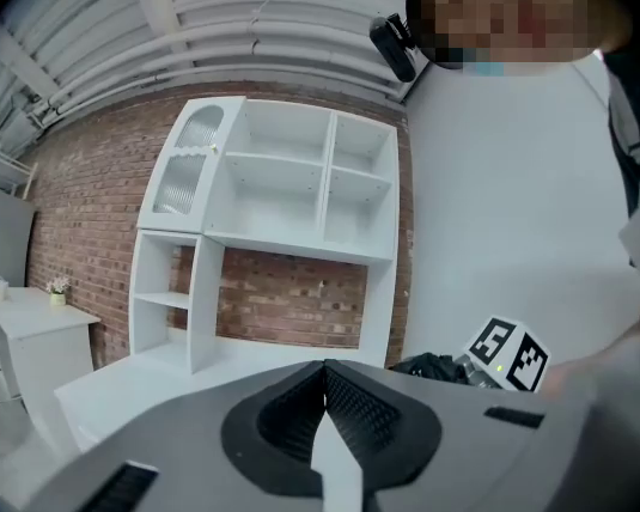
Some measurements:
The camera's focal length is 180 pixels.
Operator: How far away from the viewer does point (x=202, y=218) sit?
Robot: Approximately 54.6 cm
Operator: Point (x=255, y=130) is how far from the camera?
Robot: Approximately 82.5 cm
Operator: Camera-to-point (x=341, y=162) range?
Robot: Approximately 92.6 cm
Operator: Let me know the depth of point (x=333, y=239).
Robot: Approximately 86.9 cm
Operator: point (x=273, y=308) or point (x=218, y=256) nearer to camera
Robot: Point (x=218, y=256)
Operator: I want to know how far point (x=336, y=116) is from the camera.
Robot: Approximately 69.6 cm
